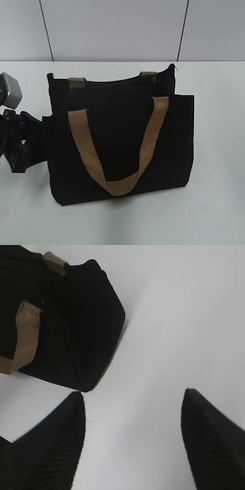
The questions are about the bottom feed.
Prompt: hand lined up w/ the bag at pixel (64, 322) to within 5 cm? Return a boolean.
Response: false

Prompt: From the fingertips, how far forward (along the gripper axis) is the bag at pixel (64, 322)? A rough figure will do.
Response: The bag at pixel (64, 322) is 17 cm ahead.

